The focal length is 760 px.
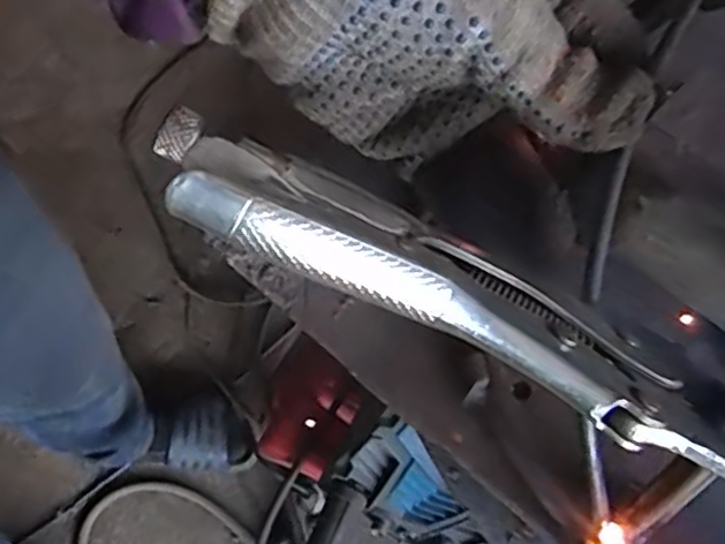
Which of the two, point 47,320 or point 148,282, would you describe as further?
point 148,282

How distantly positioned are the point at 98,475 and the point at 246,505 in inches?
8.30

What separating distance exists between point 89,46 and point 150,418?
74.1 cm

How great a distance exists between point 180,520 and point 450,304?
994 millimetres

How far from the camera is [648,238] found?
270 mm

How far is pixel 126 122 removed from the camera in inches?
54.72

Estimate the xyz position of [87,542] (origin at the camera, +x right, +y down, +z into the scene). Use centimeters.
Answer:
(-37.9, 37.2, 104.8)

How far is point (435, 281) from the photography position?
17.5 centimetres

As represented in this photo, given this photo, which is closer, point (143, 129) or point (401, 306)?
point (401, 306)

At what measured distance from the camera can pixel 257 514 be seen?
1075 mm

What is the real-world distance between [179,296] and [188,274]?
0.136ft

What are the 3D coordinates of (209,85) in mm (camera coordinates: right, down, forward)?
(-290, -352, 1437)

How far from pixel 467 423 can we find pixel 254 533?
0.866 m

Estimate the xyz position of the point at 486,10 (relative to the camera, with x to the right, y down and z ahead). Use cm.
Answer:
(3.5, -7.3, 21.3)

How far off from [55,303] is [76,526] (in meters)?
0.560

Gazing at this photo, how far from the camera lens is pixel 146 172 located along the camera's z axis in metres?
1.344

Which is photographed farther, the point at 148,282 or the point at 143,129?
the point at 143,129

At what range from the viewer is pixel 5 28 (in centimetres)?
137.9

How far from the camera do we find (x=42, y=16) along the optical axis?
1409mm

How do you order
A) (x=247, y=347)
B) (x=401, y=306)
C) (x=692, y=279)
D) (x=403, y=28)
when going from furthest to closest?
(x=247, y=347), (x=692, y=279), (x=403, y=28), (x=401, y=306)

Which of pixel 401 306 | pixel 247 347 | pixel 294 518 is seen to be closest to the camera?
pixel 401 306

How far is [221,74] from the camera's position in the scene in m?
1.432

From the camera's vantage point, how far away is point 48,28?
1409 millimetres
